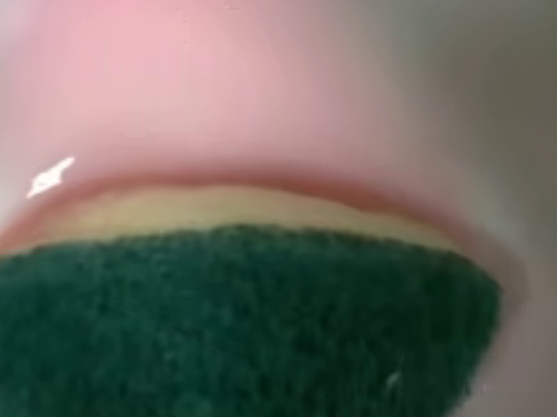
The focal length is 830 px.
Input: Tell me the distance from the camera to the green scouring sponge seen at column 230, row 385.
[1] 0.124 meters
[2] 0.022 meters
[3] 0.039 meters
[4] 0.070 meters
Output: [4]
Input: From the camera, how far is the spot at column 8, row 306?
[1] 0.073 meters
[2] 0.323 meters
[3] 0.153 meters
Output: [1]
Input: distance from camera to the spot at column 100, row 120?
[1] 0.038 meters
[2] 0.075 meters
[3] 0.053 meters
[4] 0.106 meters
Output: [2]
Input: Looking at this photo, what's the depth of the spot at column 520, row 100?
[1] 0.242 meters
[2] 0.139 meters
[3] 0.045 meters
[4] 0.079 meters
Output: [4]
